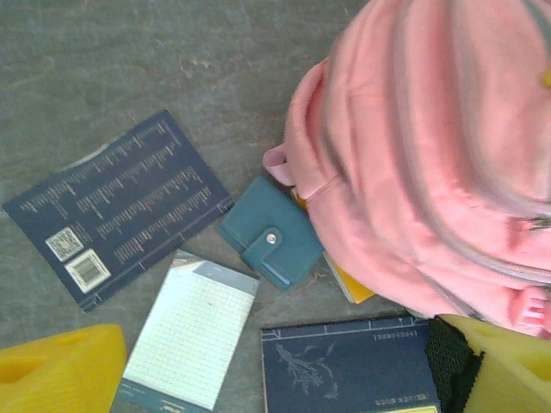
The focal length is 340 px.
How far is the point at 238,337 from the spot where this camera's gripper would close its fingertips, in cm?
25.9

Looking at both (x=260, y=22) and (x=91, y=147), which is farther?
(x=260, y=22)

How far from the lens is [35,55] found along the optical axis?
0.381m

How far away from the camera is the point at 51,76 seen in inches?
14.89

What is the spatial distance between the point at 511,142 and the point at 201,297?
11.22 inches

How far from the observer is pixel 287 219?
357 millimetres

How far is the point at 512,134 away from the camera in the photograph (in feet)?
0.699

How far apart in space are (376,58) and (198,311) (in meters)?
0.272

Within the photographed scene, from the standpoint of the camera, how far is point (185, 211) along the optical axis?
0.359 meters

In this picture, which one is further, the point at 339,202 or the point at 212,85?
the point at 212,85

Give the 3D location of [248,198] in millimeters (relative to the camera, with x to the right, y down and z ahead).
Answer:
(-24, -10, 361)

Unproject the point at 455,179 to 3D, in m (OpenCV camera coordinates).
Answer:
(0.124, -0.019, 0.226)

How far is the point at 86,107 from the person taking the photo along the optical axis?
0.376 meters

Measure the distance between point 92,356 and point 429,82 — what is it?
0.241m

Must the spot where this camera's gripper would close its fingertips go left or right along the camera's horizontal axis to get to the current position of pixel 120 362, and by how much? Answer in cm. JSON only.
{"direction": "left", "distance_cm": 4.3}

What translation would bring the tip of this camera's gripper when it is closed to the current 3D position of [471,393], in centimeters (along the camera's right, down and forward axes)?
(4.3, 0.7, -1.9)

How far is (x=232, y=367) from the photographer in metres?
0.341

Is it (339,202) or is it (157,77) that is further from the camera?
(157,77)

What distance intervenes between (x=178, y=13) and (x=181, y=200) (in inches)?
9.55

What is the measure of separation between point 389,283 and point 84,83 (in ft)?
1.258

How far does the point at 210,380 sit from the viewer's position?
0.323 m

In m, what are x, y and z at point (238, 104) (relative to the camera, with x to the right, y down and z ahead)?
(-0.040, -0.123, 0.404)

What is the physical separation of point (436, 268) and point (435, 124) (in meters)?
0.104

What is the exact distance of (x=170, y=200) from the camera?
1.177 ft

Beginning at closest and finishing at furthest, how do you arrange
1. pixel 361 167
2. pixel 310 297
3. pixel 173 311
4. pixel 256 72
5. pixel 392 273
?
1. pixel 361 167
2. pixel 392 273
3. pixel 173 311
4. pixel 310 297
5. pixel 256 72

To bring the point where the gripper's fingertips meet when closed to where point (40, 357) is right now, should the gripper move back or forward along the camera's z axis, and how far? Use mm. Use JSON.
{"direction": "back", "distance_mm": 22}

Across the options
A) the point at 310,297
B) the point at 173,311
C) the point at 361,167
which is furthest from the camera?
the point at 310,297
